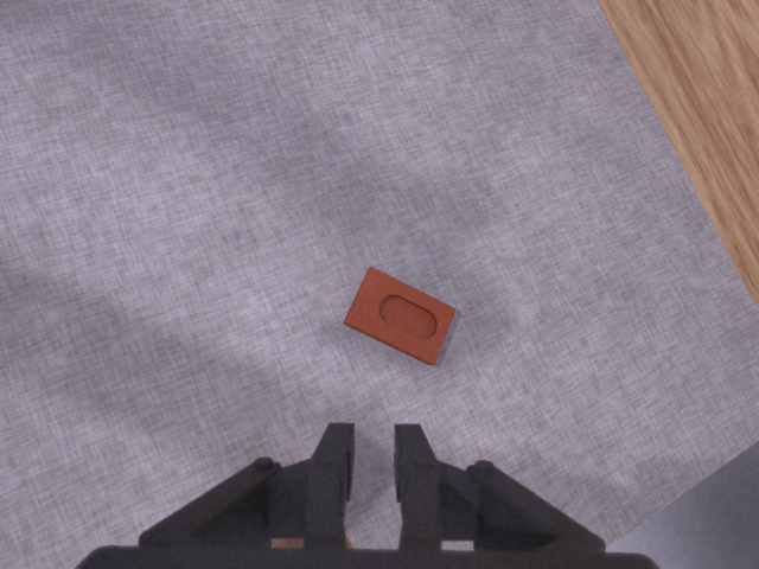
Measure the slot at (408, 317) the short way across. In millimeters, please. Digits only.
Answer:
20
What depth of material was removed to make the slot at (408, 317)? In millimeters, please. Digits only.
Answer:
5
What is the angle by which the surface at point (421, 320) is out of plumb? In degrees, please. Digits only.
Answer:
90
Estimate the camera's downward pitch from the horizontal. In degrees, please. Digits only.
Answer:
73
